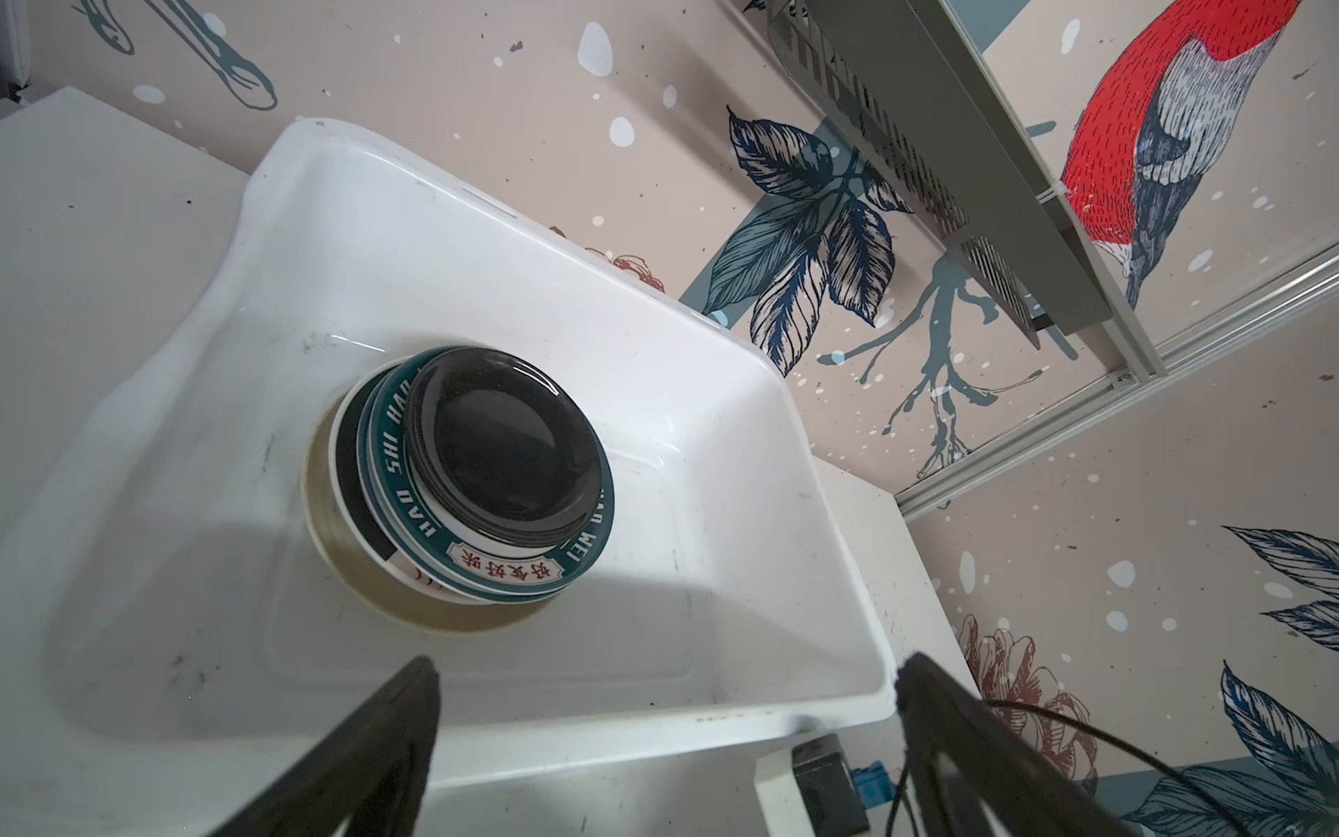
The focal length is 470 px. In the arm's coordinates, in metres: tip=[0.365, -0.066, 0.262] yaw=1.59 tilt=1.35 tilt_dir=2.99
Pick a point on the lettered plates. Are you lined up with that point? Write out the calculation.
Lettered plates: pixel (508, 572)
Where the gripper would land if lowered straight down: (464, 785)
Error right in the image ≈ 0.025 m
Error up in the image ≈ 0.115 m
Image right, in the arm's axes = (cos(yaw), sin(yaw)) = (cos(1.59), sin(1.59)) = (-0.019, 1.000)
Image up, in the arm's axes = (-sin(yaw), cos(yaw)) = (-1.000, -0.019)
Move = error right * image right + error up * image up = 0.025 * (-0.019, 1.000) + 0.115 * (-1.000, -0.019) = (-0.115, 0.023) m
New position = tip + move = (0.365, -0.066) + (-0.115, 0.023) = (0.250, -0.043) m
Length of the move = sqrt((-0.115)^2 + 0.023^2) = 0.117 m
Lined up (within 0.02 m)? 0.117 >= 0.02, so no
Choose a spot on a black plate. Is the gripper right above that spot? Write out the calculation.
Black plate: pixel (508, 448)
Where the gripper would land if lowered straight down: (464, 785)
Error right in the image ≈ 0.004 m
Error up in the image ≈ 0.199 m
Image right, in the arm's axes = (cos(yaw), sin(yaw)) = (cos(1.59), sin(1.59)) = (-0.019, 1.000)
Image up, in the arm's axes = (-sin(yaw), cos(yaw)) = (-1.000, -0.019)
Move = error right * image right + error up * image up = 0.004 * (-0.019, 1.000) + 0.199 * (-1.000, -0.019) = (-0.199, 0.000) m
New position = tip + move = (0.365, -0.066) + (-0.199, 0.000) = (0.166, -0.066) m
Length of the move = sqrt((-0.199)^2 + 0.000^2) = 0.199 m
Lined up (within 0.02 m)? 0.199 >= 0.02, so no
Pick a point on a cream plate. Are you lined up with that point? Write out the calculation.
Cream plate: pixel (340, 552)
Where the gripper would land if lowered straight down: (464, 785)
Error right in the image ≈ -0.061 m
Error up in the image ≈ 0.105 m
Image right, in the arm's axes = (cos(yaw), sin(yaw)) = (cos(1.59), sin(1.59)) = (-0.019, 1.000)
Image up, in the arm's axes = (-sin(yaw), cos(yaw)) = (-1.000, -0.019)
Move = error right * image right + error up * image up = -0.061 * (-0.019, 1.000) + 0.105 * (-1.000, -0.019) = (-0.104, -0.063) m
New position = tip + move = (0.365, -0.066) + (-0.104, -0.063) = (0.261, -0.129) m
Length of the move = sqrt((-0.104)^2 + (-0.063)^2) = 0.122 m
Lined up (within 0.02 m)? 0.122 >= 0.02, so no
